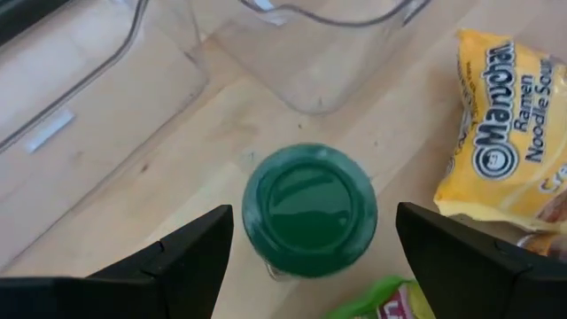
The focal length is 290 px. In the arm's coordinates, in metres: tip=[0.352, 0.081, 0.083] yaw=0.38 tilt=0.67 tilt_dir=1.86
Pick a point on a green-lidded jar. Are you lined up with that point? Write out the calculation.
Green-lidded jar: at (309, 210)
Going straight down, the gripper lands at: (312, 212)
Gap right in the picture ≈ -0.004 m
Gap up in the picture ≈ -0.003 m
Picture right, in the arm's axes = (cos(yaw), sin(yaw)) = (cos(0.38), sin(0.38)) = (0.929, 0.371)
Picture up, in the arm's axes = (-sin(yaw), cos(yaw)) = (-0.371, 0.929)
Move = gap right * picture right + gap up * picture up = -0.004 * (0.929, 0.371) + (-0.003) * (-0.371, 0.929) = (-0.003, -0.004) m
Target = tip + move = (0.352, 0.081) + (-0.003, -0.004) = (0.349, 0.077) m
Distance to move = sqrt((-0.003)^2 + (-0.004)^2) = 0.005 m
Lined up (within 0.02 m)? 0.005 < 0.02, so yes
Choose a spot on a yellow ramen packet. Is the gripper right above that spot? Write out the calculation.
Yellow ramen packet: at (509, 133)
Going straight down, the gripper lands at: (312, 212)
Gap right in the picture ≈ 0.123 m
Gap up in the picture ≈ 0.051 m
Picture right, in the arm's axes = (cos(yaw), sin(yaw)) = (cos(0.38), sin(0.38)) = (0.929, 0.371)
Picture up, in the arm's axes = (-sin(yaw), cos(yaw)) = (-0.371, 0.929)
Move = gap right * picture right + gap up * picture up = 0.123 * (0.929, 0.371) + 0.051 * (-0.371, 0.929) = (0.095, 0.093) m
Target = tip + move = (0.352, 0.081) + (0.095, 0.093) = (0.447, 0.174) m
Distance to move = sqrt(0.095^2 + 0.093^2) = 0.133 m
Lined up (within 0.02 m)? 0.133 >= 0.02, so no
